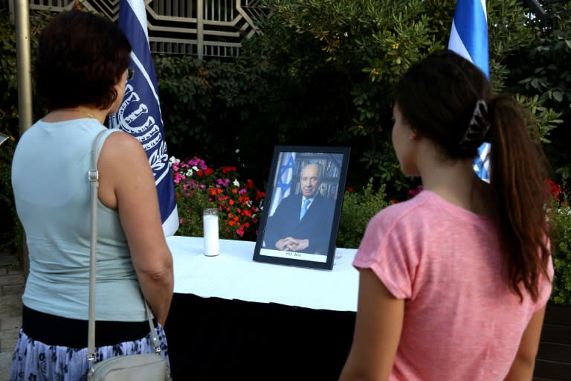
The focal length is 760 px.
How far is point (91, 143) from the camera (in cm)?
200.5
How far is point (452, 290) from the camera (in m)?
1.778
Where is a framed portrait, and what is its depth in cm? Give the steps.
Location: (303, 207)
Edge pixels: (290, 265), (317, 147)
Size in pixels = sqrt((317 - 290)**2 + (265 - 147)**2) = 121 px
Real size ~ 46.5 cm
Depth = focal length * real size / size in pixels = 760 * 46.5 / 121 = 292.1 cm
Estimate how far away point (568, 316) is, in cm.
300.4
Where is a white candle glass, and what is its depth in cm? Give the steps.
Location: (210, 232)
Edge pixels: (210, 208), (212, 256)
Size in pixels = sqrt((212 - 210)**2 + (256 - 208)**2) = 48 px
Real size ~ 19.1 cm
Depth = focal length * real size / size in pixels = 760 * 19.1 / 48 = 302.4 cm
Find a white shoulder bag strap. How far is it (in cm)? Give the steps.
Location: (94, 257)
Edge pixels: (91, 366), (96, 136)
Size in pixels = sqrt((96 - 91)**2 + (366 - 136)**2) = 230 px
Real size ~ 60.5 cm
Depth = focal length * real size / size in pixels = 760 * 60.5 / 230 = 199.9 cm
